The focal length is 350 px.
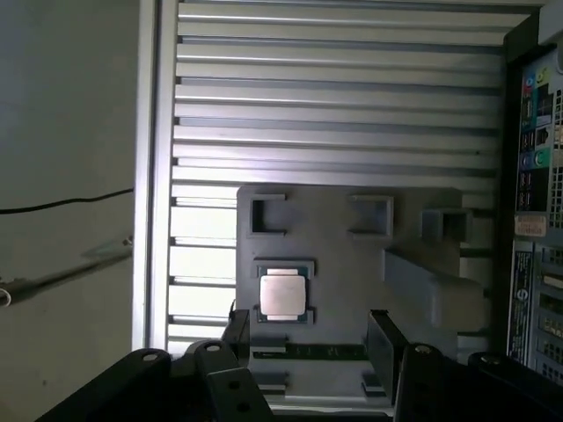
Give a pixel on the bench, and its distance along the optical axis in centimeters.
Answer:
[334,105], 33.9 centimeters

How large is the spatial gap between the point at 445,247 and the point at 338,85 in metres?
0.189

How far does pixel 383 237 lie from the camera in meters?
0.298

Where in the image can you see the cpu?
(281, 295)

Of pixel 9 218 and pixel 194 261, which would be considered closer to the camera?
pixel 194 261

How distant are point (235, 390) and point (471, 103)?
0.351 m

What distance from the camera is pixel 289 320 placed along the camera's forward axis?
0.330 m

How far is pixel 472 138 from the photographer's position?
13.25 inches

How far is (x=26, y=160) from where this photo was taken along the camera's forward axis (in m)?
1.194

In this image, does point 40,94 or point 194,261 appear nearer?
point 194,261

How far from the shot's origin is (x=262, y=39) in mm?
337

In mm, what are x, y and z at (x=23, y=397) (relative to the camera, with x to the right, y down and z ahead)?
(-944, 665, 1254)

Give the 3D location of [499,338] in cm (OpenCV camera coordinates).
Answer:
(20.8, 11.9, 33.0)

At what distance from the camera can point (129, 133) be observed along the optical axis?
3.914ft

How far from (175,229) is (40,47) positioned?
4.131 ft

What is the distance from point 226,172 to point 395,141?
0.168m

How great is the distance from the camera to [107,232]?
3.936 ft

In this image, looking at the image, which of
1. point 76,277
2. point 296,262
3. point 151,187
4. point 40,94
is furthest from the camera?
point 40,94

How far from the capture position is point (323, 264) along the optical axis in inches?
13.31
